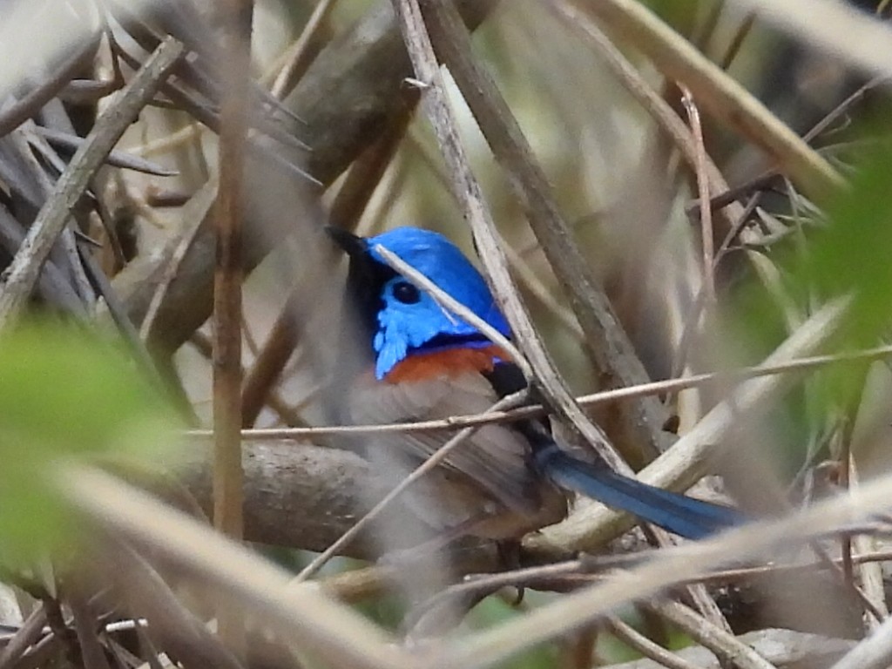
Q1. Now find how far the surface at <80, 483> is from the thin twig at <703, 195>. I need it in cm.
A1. ~15.1 cm

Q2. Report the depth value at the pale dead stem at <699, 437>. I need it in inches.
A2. It's 10.4 in away.

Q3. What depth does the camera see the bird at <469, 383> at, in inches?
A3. 13.4 in.

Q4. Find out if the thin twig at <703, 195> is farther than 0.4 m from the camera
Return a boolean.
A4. false

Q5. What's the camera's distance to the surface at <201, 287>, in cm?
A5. About 31.5 cm from the camera.

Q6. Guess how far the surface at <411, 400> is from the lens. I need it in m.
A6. It's about 0.341 m away.

